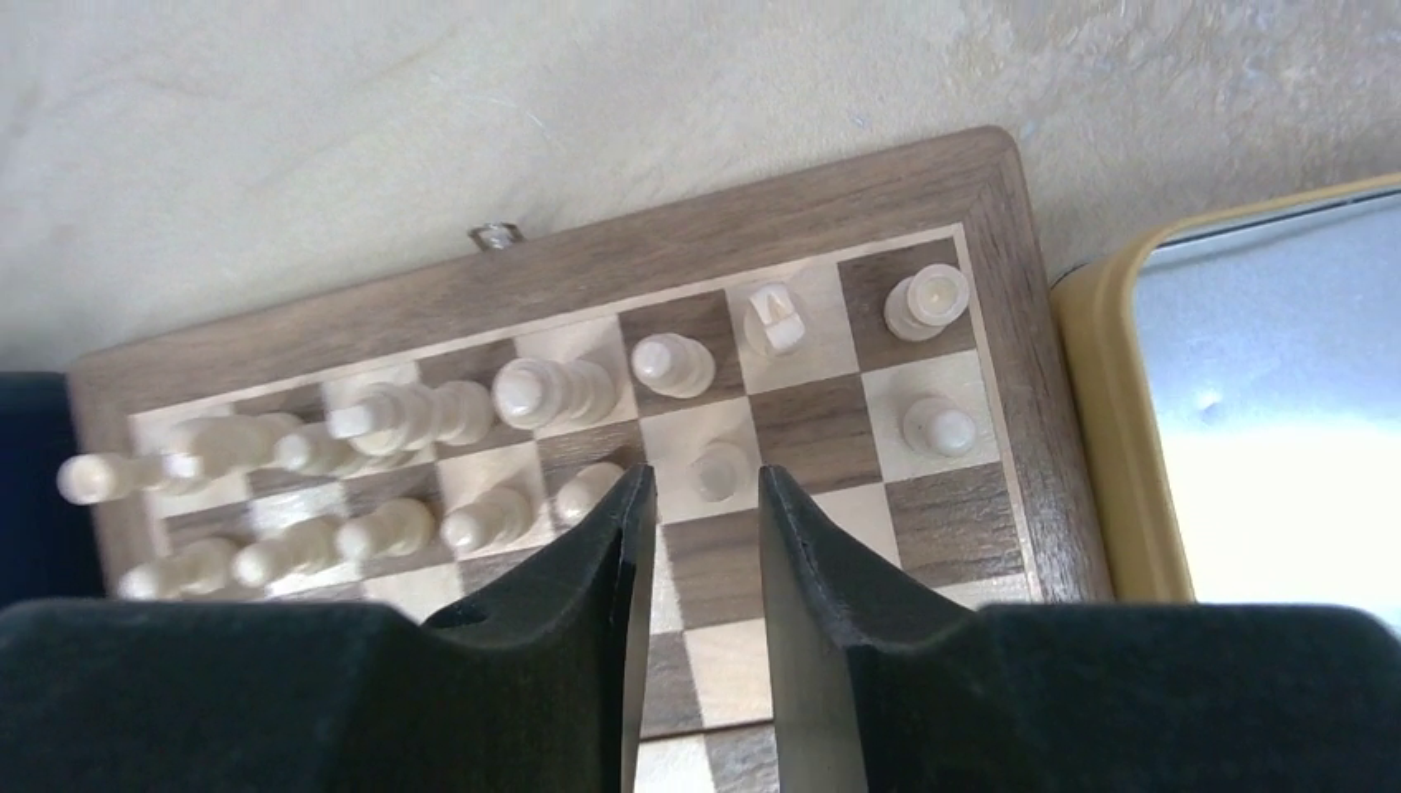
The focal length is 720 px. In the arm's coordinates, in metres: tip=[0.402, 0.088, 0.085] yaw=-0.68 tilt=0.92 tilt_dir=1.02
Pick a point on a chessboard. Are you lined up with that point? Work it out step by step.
Chessboard: pixel (980, 519)
Where the gripper would land if lowered vertically: (735, 466)
Offset right in the image ≈ 0.064 m
Offset up in the image ≈ -0.014 m
Image right, in the arm's axes = (cos(yaw), sin(yaw)) = (cos(-0.68), sin(-0.68)) = (0.778, -0.629)
Image up, in the arm's axes = (-sin(yaw), cos(yaw)) = (0.629, 0.778)
Move = offset right · image right + offset up · image up = 0.064 · (0.778, -0.629) + (-0.014) · (0.629, 0.778) = (0.041, -0.051) m
Target = tip + move = (0.402, 0.088) + (0.041, -0.051) = (0.443, 0.037) m
Length of the move = √(0.041² + (-0.051)²) = 0.065 m
Lined up (within 0.02 m)? 0.065 ≥ 0.02, so no
